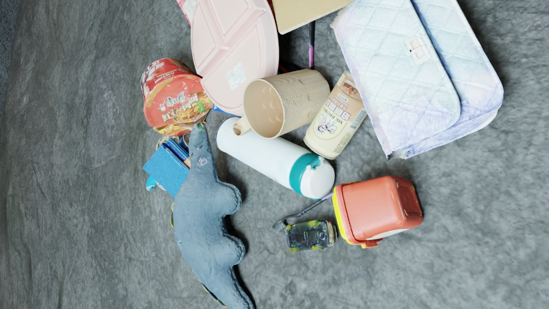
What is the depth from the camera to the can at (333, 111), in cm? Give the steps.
Edges: (352, 77), (308, 147)
Real size across the line of sight ~ 11.3 cm
Apparent size = sqrt((352 - 308)**2 + (147 - 77)**2) = 83 px
Focal length ~ 390 px
Distance = focal length * real size / apparent size = 390 * 11.3 / 83 = 53.1 cm
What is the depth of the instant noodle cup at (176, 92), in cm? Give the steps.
Edges: (175, 58), (175, 136)
Real size across the line of sight ~ 15.6 cm
Apparent size = 136 - 58 = 78 px
Distance = focal length * real size / apparent size = 390 * 15.6 / 78 = 78.0 cm
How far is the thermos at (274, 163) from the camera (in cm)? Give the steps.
Edges: (217, 129), (333, 185)
Real size across the line of sight ~ 20.4 cm
Apparent size = sqrt((333 - 217)**2 + (185 - 129)**2) = 129 px
Distance = focal length * real size / apparent size = 390 * 20.4 / 129 = 61.7 cm
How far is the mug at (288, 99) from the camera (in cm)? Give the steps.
Edges: (236, 121), (325, 100)
Real size across the line of sight ~ 13.5 cm
Apparent size = sqrt((325 - 236)**2 + (121 - 100)**2) = 91 px
Distance = focal length * real size / apparent size = 390 * 13.5 / 91 = 57.9 cm
